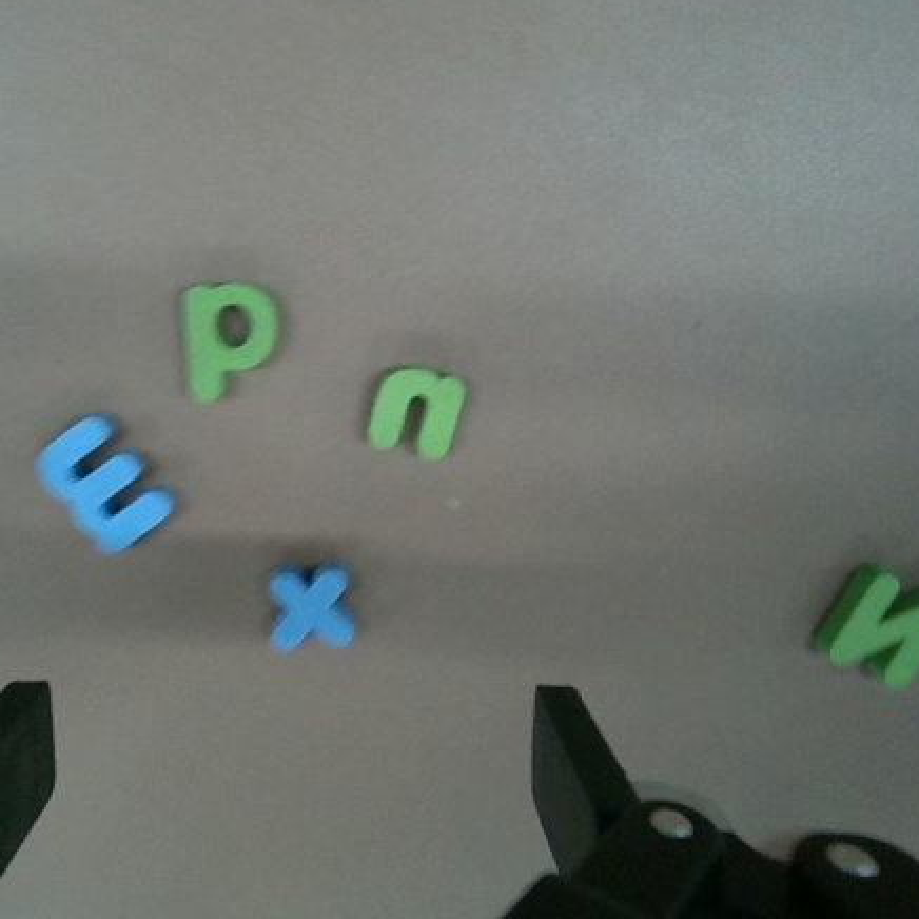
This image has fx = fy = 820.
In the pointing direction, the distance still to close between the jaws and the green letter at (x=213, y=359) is 66 millimetres.
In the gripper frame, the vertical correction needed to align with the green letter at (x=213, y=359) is 74 millimetres up.
